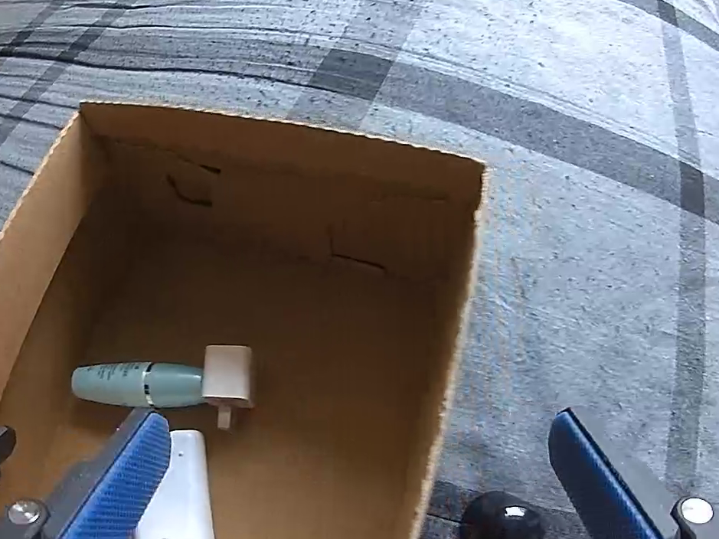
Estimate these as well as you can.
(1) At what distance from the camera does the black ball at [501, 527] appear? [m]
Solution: Looks like 0.203 meters.
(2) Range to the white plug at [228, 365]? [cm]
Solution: Looks like 24.1 centimeters.
